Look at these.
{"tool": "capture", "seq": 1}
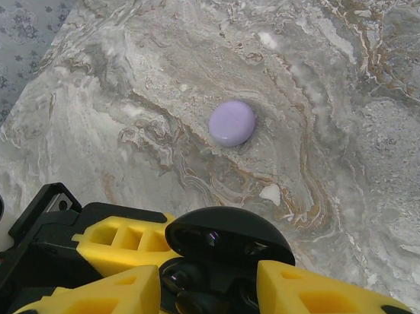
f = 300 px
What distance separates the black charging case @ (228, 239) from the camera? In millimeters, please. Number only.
104

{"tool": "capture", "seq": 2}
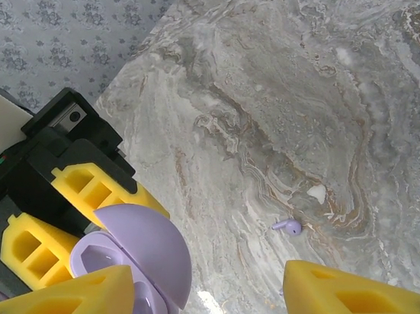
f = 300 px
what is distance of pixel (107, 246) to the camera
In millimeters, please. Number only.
111

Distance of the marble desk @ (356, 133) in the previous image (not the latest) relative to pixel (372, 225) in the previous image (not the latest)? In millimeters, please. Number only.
81

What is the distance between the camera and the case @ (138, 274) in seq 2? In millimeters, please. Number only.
104

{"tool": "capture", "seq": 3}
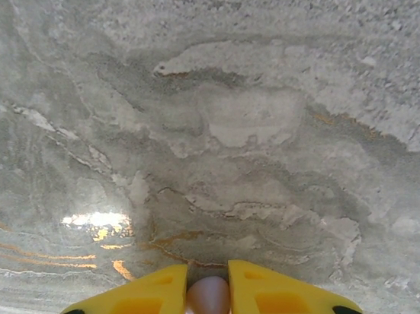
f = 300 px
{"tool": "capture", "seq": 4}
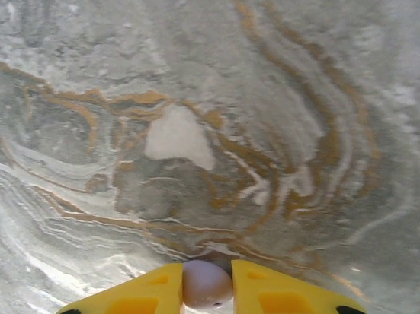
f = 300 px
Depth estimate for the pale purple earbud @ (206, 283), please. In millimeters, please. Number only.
86

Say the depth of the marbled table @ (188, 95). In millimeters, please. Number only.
83

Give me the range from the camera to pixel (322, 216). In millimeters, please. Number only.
83

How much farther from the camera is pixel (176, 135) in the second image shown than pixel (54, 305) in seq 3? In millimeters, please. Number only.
382

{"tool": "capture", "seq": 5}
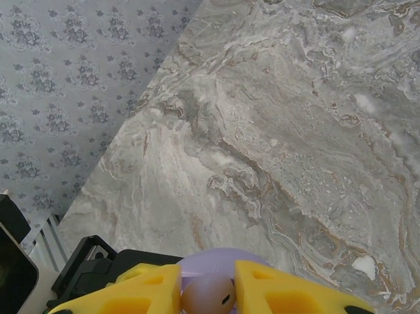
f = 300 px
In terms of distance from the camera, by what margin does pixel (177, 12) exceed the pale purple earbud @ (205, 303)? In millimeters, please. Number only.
602

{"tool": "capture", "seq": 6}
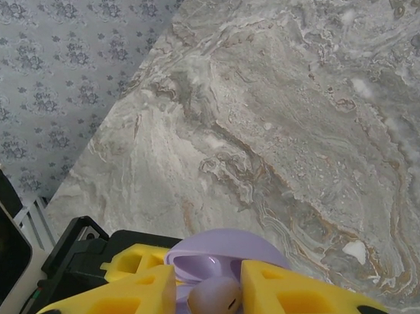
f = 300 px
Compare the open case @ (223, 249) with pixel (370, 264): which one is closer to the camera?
open case @ (223, 249)

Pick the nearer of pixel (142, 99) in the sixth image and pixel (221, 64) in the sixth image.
pixel (221, 64) in the sixth image

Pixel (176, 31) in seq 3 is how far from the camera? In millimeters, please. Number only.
71

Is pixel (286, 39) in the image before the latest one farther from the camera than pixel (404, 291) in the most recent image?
yes

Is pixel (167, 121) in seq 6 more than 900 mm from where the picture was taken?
no

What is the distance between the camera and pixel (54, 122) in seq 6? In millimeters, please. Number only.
618

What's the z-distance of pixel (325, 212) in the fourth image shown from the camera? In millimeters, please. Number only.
82

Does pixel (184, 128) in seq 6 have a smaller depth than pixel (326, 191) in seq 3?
no

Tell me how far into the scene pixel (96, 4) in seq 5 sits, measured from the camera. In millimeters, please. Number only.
576

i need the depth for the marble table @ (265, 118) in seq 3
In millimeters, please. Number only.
78

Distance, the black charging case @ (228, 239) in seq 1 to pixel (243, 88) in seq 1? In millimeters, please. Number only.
257

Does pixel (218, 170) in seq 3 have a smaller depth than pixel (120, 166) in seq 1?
yes

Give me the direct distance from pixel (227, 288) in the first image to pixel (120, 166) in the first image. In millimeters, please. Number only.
307

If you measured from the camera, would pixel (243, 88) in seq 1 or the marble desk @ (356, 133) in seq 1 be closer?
marble desk @ (356, 133) in seq 1

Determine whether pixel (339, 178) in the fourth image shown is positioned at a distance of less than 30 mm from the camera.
no

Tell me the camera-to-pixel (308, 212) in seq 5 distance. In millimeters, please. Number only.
330

